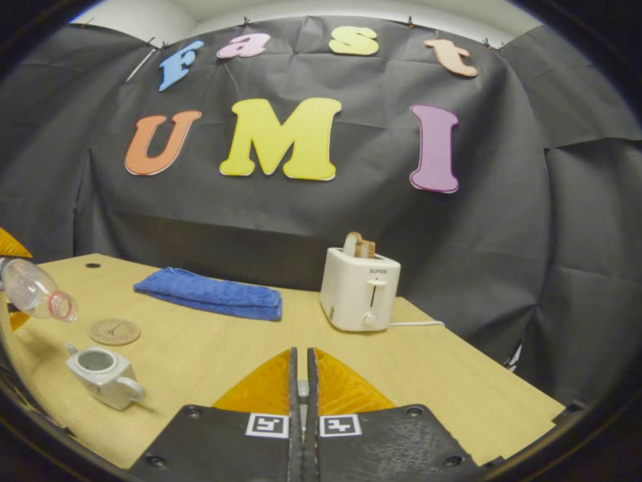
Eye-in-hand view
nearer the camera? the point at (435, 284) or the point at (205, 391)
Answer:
The point at (205, 391).
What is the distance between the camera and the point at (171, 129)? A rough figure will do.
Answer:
Roughly 65 cm.
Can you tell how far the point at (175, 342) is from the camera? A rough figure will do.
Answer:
Roughly 30 cm.
